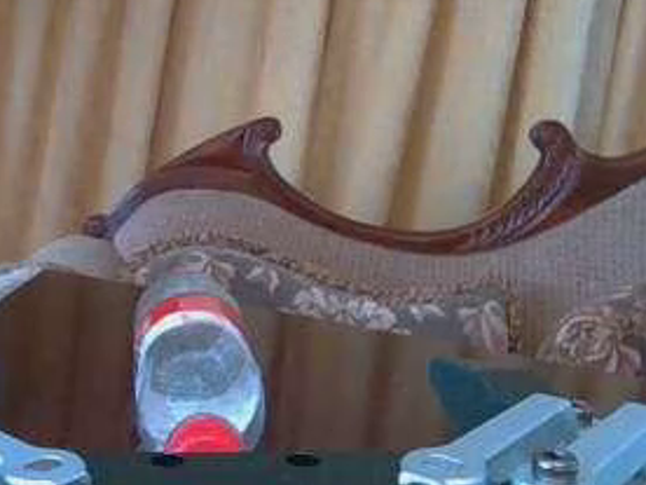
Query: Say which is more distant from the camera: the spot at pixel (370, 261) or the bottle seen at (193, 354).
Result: spot at pixel (370, 261)
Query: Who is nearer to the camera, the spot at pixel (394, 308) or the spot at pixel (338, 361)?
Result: spot at pixel (338, 361)
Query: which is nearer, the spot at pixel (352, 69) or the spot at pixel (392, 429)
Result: spot at pixel (392, 429)
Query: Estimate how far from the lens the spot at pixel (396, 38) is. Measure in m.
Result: 2.36
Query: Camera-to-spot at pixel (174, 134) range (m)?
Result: 2.41
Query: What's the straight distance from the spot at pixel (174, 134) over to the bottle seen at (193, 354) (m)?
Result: 2.02
